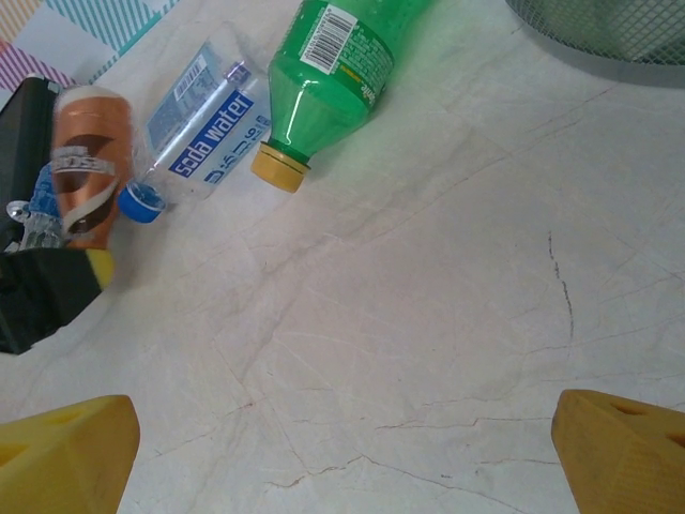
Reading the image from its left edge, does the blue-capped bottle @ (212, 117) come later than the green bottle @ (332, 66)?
no
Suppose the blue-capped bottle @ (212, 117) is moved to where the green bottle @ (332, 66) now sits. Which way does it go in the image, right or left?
right
